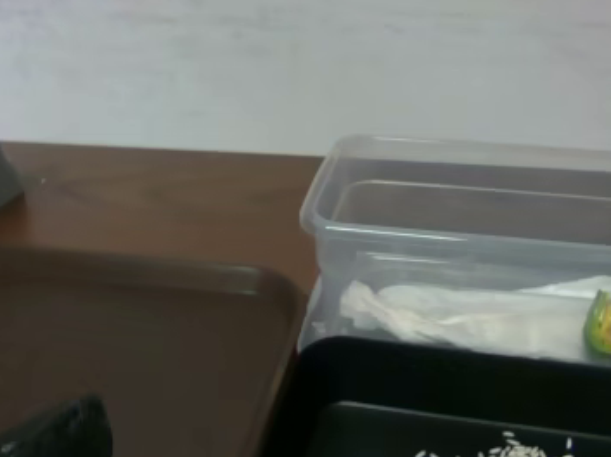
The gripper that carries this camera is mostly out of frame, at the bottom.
Question: Determine whether the black tray at (352, 397) is within 18 inches of the end-effector fingertips.
Answer: yes

Question: Distance from the jaw tips to the tub at (575, 224) along the approach axis?
Answer: 12 inches

Question: Determine the left-right offset of the tub at (575, 224) from the fingertips.
Answer: right: 5 inches

